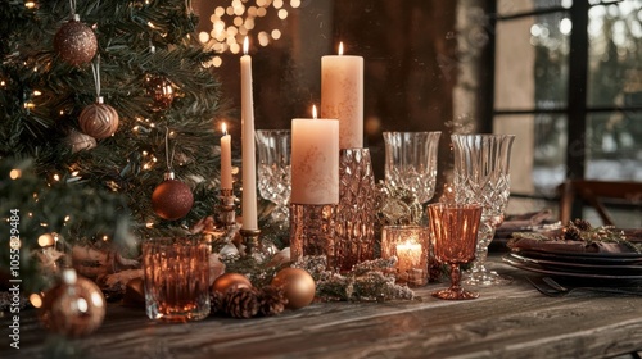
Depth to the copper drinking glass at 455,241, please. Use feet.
It's roughly 5.4 feet from the lens.
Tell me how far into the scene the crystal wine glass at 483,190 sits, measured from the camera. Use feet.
The depth is 5.9 feet.
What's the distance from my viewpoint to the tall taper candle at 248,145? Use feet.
Roughly 5.4 feet.
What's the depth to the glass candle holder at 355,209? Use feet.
5.7 feet from the camera.
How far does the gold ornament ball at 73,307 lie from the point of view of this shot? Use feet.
Estimated at 4.7 feet.
